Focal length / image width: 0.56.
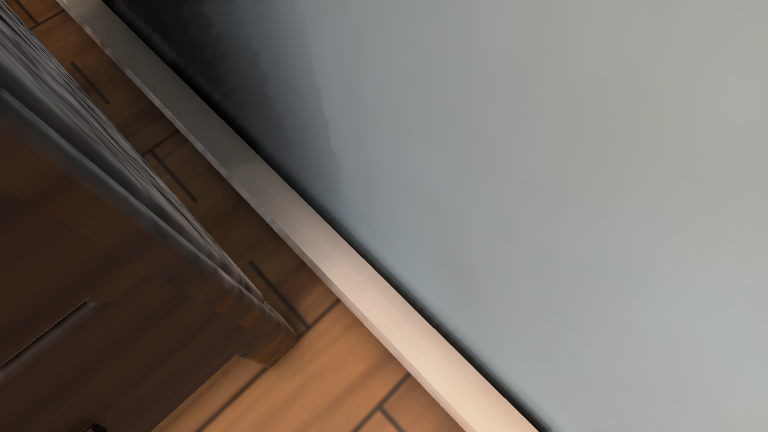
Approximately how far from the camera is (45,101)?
0.16 meters

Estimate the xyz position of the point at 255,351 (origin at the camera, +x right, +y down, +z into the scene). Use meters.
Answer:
(-0.125, 0.132, 0.428)

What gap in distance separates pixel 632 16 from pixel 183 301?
0.867ft

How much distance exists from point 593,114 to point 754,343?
3.48 inches

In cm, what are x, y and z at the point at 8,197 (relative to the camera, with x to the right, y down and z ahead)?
(-12.3, -0.6, 14.4)

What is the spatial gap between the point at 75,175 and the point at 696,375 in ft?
0.80

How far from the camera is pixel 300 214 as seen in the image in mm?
495

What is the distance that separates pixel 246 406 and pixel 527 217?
0.44 metres

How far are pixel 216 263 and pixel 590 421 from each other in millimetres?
280

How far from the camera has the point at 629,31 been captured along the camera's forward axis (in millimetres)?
99

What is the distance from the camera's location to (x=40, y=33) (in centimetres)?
74.6

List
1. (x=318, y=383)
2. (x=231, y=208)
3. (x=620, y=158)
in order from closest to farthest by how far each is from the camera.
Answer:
(x=620, y=158) < (x=318, y=383) < (x=231, y=208)

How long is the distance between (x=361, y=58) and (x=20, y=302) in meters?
0.17

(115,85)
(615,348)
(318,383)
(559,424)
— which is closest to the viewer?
(615,348)

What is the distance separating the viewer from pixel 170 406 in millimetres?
365

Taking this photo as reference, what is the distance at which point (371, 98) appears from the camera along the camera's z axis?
0.718 feet

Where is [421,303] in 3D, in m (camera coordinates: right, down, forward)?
(0.039, 0.090, 0.453)

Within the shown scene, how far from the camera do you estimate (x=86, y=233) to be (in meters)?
0.18

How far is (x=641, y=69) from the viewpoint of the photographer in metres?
0.10

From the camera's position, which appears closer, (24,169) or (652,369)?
(24,169)

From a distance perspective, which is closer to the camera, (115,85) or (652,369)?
(652,369)

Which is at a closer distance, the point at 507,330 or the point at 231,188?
the point at 507,330

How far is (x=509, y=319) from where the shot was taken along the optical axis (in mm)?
286
